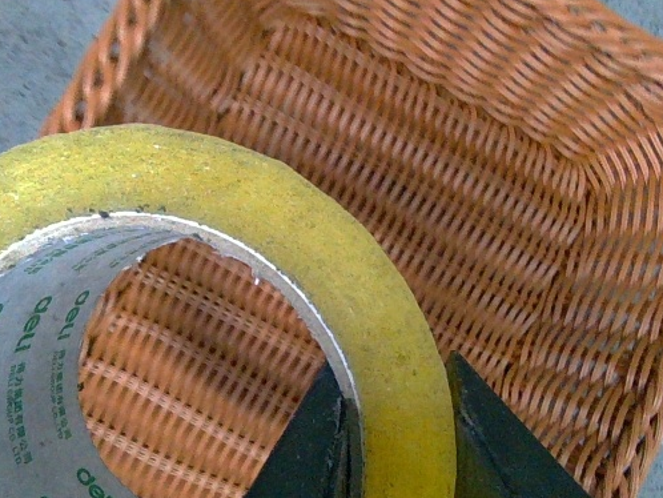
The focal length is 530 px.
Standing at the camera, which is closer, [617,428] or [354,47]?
[617,428]

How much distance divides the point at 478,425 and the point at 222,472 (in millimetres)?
174

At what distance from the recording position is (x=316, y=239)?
0.085m

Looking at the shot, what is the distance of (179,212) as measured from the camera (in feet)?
0.277

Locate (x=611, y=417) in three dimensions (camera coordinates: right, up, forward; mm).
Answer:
(107, -64, 200)

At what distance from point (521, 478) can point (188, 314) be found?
0.178 meters

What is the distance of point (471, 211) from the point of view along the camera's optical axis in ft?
0.793

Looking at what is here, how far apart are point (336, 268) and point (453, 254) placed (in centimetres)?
16.4

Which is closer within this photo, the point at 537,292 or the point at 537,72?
the point at 537,72

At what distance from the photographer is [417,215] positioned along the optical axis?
0.238 m

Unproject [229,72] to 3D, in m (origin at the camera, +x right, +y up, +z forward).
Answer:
(-0.043, 0.074, 0.223)

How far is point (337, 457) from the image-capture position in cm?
7.7

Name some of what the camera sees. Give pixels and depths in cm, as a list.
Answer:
- basket (466, 165): 24.2 cm
- tape (176, 171): 8.5 cm

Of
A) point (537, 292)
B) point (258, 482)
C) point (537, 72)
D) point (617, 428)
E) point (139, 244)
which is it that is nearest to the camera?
point (258, 482)

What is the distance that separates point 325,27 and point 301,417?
0.656 feet

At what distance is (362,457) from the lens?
83 mm

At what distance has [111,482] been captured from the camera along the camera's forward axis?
0.129m

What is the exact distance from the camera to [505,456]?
0.236 ft
